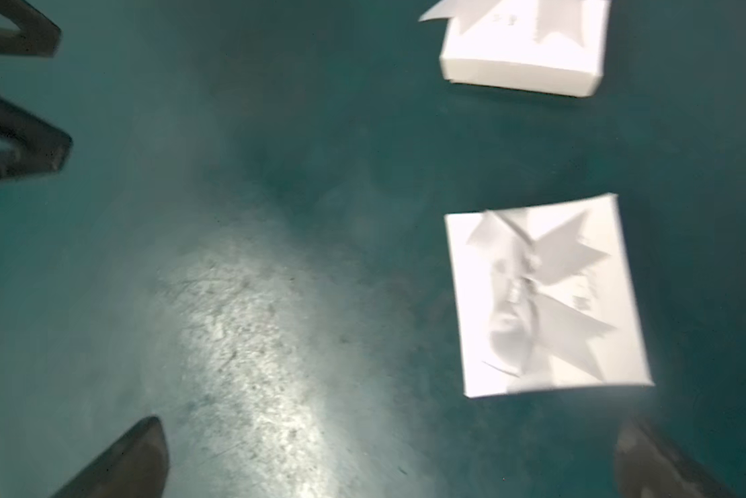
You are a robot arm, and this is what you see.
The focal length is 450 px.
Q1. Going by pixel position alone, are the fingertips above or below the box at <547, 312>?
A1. Below

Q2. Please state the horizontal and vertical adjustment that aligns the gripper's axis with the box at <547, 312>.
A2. Right by 7.3 centimetres / down by 4.9 centimetres

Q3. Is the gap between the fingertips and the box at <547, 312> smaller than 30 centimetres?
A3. Yes

